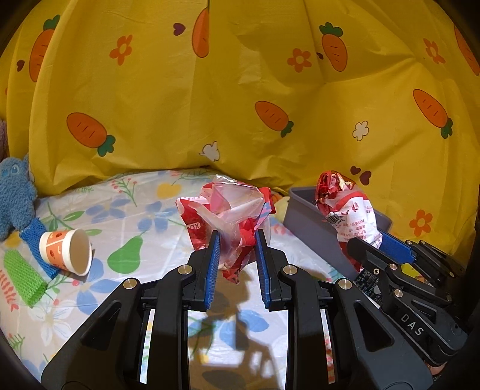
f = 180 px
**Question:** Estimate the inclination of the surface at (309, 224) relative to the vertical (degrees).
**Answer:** About 1 deg

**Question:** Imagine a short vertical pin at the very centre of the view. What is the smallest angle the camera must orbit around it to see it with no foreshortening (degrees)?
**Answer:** About 30 deg

